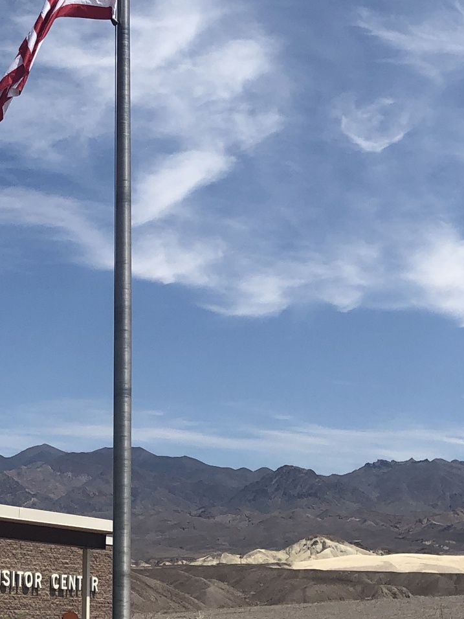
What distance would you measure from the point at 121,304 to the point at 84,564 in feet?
18.5

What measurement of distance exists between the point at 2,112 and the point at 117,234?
171 cm

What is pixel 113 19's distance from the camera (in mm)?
11563

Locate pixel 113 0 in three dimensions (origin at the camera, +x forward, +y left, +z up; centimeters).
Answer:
(1153, 114, 296)

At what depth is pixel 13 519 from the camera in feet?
45.5

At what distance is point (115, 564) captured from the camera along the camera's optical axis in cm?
1036

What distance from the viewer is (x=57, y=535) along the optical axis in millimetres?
15012

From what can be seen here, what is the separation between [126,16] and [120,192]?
5.83 feet

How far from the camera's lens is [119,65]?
1158cm

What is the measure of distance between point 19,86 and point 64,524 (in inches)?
226

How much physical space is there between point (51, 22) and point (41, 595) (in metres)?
17.6

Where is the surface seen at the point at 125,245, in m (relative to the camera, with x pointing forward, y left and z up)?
(11.20, 1.00, 0.60)

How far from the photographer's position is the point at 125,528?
1027 centimetres

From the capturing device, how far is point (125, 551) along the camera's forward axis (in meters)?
10.2

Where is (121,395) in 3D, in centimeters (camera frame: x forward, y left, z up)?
(1078, 100, -78)

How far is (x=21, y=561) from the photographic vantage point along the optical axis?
25.8 m

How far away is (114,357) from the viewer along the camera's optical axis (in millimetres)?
10941
